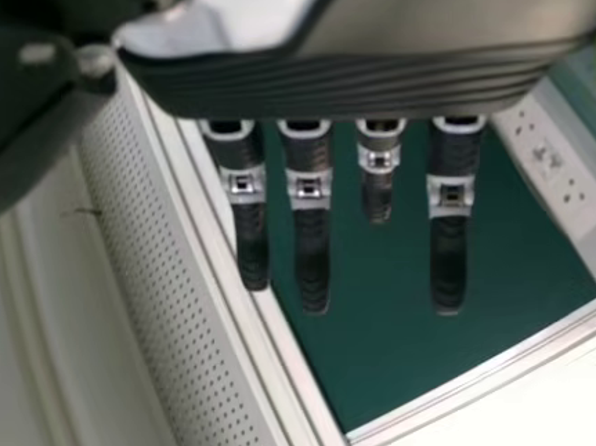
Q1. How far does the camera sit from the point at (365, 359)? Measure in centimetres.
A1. 82.6 centimetres

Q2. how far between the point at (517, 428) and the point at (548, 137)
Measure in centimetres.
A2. 41.6 centimetres

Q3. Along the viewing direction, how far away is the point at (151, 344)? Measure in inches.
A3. 42.4 inches

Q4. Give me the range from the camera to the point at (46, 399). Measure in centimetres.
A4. 85.6 centimetres

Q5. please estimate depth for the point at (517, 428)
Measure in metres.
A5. 0.676 metres

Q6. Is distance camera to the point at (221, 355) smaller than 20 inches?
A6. No

